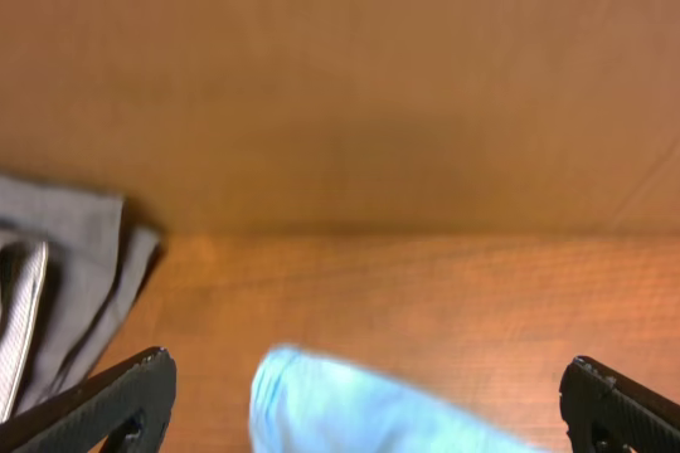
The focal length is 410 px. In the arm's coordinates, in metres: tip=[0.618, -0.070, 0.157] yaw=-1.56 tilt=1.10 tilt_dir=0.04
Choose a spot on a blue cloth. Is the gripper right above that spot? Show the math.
Blue cloth: pixel (329, 407)
Where the gripper would land: below the picture
Offset right in the picture: about -0.032 m
Offset up in the picture: about 0.029 m
Picture right, in the arm's axes = (cos(yaw), sin(yaw)) = (cos(-1.56), sin(-1.56)) = (0.011, -1.000)
Picture up, in the arm's axes = (-sin(yaw), cos(yaw)) = (1.000, 0.011)
Move = offset right * picture right + offset up * picture up = -0.032 * (0.011, -1.000) + 0.029 * (1.000, 0.011) = (0.029, 0.032) m
Goal = tip + move = (0.618, -0.070) + (0.029, 0.032) = (0.647, -0.038) m
Length of the move = sqrt(0.029^2 + 0.032^2) = 0.043 m
Lined up (within 0.02 m)? 0.043 >= 0.02, so no
